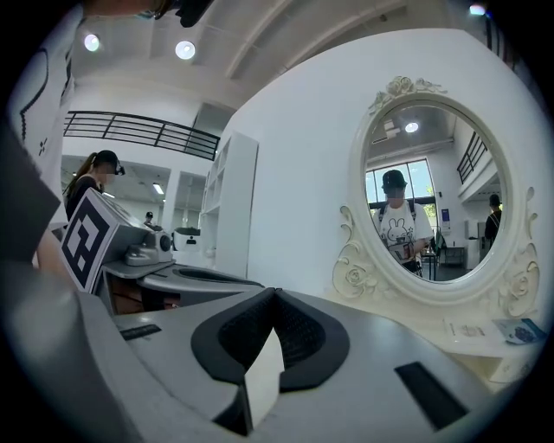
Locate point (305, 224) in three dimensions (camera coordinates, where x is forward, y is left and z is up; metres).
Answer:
(0.592, -0.132, -0.020)

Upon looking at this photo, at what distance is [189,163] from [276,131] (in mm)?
2831

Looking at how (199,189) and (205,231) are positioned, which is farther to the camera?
(199,189)

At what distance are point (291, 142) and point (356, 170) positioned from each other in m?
0.504

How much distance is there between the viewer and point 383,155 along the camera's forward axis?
342 millimetres

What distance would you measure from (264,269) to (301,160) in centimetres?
68.0

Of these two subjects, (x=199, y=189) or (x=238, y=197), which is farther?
(x=199, y=189)

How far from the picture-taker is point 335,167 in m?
0.492

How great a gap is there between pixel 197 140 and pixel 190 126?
0.617m

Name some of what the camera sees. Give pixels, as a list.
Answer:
- black railing [139,134]

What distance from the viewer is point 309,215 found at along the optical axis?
1.912 ft

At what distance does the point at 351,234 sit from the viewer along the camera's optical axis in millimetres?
386

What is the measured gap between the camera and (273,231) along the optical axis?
77.2 centimetres

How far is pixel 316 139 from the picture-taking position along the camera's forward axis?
57.9cm

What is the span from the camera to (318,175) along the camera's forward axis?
1.839ft

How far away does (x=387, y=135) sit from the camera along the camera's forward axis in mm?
325

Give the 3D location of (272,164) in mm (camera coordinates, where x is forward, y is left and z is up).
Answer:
(870, 35, 387)

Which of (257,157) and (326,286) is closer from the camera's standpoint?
(326,286)
